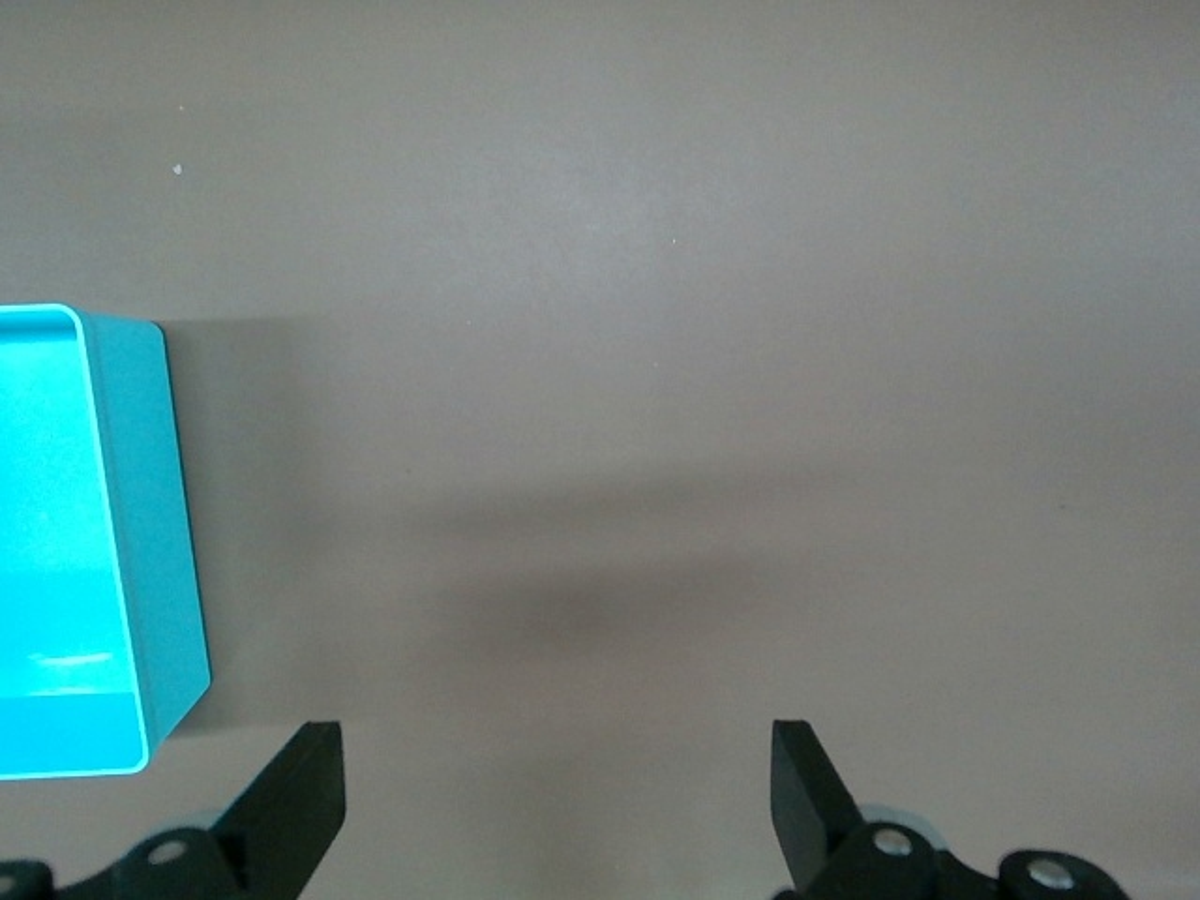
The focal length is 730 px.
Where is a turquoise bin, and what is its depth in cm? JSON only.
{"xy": [102, 629], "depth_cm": 58.7}
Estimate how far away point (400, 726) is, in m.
0.605
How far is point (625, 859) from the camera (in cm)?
62.8
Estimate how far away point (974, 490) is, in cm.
57.4
